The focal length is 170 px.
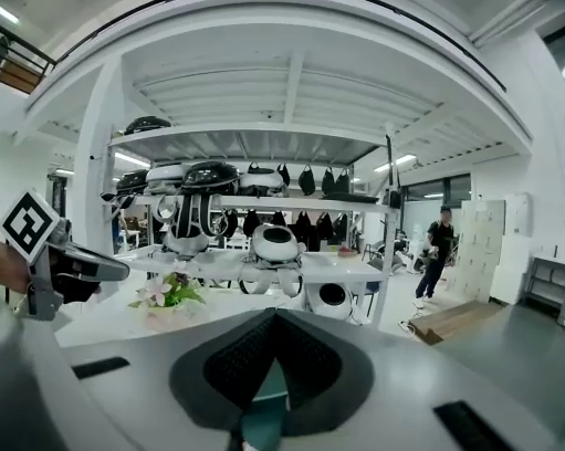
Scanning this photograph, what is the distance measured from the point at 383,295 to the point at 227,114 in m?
3.028

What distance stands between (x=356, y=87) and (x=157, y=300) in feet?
8.322

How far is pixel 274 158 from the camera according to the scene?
4.816ft

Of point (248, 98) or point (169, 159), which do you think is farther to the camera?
point (248, 98)

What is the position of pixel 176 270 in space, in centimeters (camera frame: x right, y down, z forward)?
(-29.1, 12.3, 40.4)

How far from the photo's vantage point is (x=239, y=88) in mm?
1760

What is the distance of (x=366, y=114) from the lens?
2112mm

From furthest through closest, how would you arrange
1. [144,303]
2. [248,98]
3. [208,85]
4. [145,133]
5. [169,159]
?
[248,98] > [208,85] > [169,159] > [145,133] > [144,303]

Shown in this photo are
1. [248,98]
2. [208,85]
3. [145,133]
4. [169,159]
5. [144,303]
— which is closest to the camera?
[144,303]

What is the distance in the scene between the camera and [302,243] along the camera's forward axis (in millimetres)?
1490

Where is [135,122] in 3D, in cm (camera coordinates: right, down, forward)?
(-106.1, -76.2, 85.9)

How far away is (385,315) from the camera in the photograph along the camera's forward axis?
2085 mm

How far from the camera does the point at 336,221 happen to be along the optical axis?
5.190 ft

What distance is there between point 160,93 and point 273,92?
1.526 meters

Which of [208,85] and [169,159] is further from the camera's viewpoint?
[208,85]

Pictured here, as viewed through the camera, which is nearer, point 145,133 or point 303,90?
point 145,133

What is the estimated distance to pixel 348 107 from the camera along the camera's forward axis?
2.022 meters

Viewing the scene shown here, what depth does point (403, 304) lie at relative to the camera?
2.350 metres

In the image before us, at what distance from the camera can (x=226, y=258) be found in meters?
1.181

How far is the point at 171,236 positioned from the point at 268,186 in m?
0.757

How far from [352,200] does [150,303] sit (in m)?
1.002

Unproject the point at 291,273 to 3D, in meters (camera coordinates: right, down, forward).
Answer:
(0.052, 0.277, 0.942)

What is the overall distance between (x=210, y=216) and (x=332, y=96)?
7.143 feet
